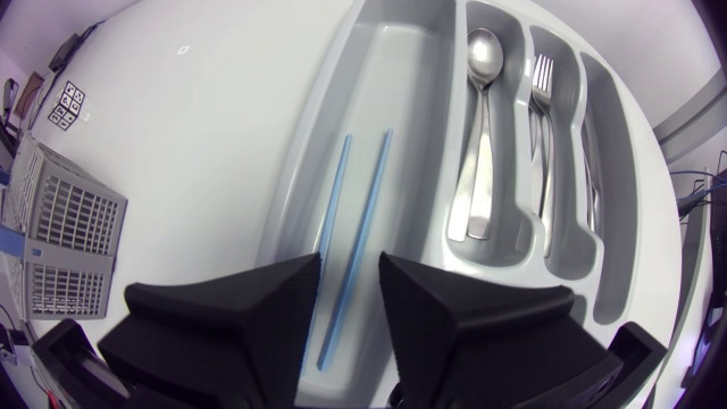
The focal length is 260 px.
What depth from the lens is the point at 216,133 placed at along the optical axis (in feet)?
0.67

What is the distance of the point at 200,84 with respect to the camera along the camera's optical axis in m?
0.23

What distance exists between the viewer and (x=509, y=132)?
17.5 cm

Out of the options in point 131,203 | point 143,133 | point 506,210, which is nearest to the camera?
point 506,210

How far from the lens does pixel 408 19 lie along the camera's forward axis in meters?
0.22

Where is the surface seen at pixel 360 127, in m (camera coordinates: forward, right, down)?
(0.197, 0.006, -0.050)

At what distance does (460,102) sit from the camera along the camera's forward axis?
5.49 inches

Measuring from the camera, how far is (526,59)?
0.16 m

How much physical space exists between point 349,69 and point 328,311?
0.17 meters

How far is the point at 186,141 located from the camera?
205 millimetres

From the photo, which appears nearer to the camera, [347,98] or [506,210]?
[506,210]

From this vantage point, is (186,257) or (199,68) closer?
(186,257)

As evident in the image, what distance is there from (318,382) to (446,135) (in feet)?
0.60

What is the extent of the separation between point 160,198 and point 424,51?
0.939ft

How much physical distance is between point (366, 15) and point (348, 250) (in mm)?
190

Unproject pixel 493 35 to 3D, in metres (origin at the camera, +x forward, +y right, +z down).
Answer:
(0.190, 0.136, -0.151)

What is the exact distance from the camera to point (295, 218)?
14.6 centimetres

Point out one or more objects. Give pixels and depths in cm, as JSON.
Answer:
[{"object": "fork", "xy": [546, 150], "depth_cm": 18.1}, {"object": "drawer tray", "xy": [392, 68], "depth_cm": 21.3}, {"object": "steel spoon", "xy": [477, 148], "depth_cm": 18.3}]
